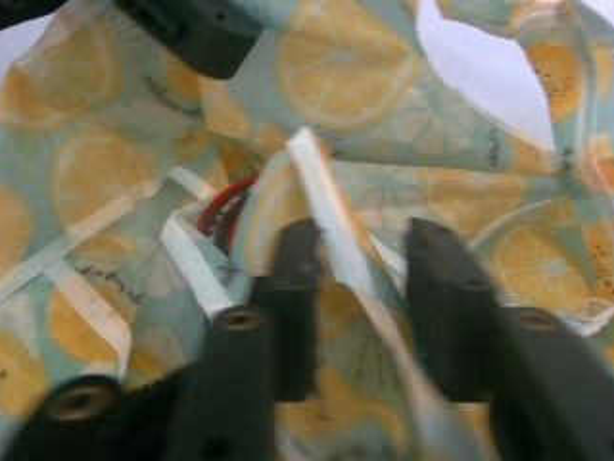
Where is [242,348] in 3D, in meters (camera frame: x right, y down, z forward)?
(-0.009, 0.017, 0.062)

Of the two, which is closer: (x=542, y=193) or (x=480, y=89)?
(x=542, y=193)

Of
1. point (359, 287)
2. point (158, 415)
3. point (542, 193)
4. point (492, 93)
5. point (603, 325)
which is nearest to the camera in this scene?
point (158, 415)

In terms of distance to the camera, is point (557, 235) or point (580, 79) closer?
point (580, 79)

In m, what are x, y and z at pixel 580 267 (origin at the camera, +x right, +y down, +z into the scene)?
(0.120, 0.016, 0.176)

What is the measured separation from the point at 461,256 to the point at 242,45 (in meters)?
0.096

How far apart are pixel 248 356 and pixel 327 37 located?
0.362 feet

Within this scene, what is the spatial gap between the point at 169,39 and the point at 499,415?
134 millimetres

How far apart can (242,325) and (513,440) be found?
1.79 inches

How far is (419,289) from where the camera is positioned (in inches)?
3.38

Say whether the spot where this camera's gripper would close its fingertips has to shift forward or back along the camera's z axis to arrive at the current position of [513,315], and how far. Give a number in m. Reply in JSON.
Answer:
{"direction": "back", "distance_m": 0.043}

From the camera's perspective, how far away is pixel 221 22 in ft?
0.415

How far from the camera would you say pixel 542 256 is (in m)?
0.182

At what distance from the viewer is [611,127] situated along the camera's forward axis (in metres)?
0.160

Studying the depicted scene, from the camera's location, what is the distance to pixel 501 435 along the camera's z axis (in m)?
0.065

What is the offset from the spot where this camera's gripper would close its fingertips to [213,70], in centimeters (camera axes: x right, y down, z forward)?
(-4.5, -5.9, 2.6)

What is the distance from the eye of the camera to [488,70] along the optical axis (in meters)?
0.283

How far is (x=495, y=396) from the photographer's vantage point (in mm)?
67

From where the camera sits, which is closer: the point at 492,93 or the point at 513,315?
the point at 513,315

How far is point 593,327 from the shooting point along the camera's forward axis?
6.11 inches

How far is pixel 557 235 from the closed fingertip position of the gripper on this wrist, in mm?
122

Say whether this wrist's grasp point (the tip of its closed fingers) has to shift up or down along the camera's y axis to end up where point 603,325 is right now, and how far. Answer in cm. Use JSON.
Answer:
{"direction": "down", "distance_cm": 3.1}

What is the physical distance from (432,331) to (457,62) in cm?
26.5

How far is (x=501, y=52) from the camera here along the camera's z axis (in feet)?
0.951

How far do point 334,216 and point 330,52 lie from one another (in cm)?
6.9

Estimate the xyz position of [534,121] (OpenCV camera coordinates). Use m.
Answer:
(0.144, -0.069, 0.256)

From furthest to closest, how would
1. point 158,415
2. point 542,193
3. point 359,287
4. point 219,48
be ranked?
point 542,193
point 219,48
point 359,287
point 158,415
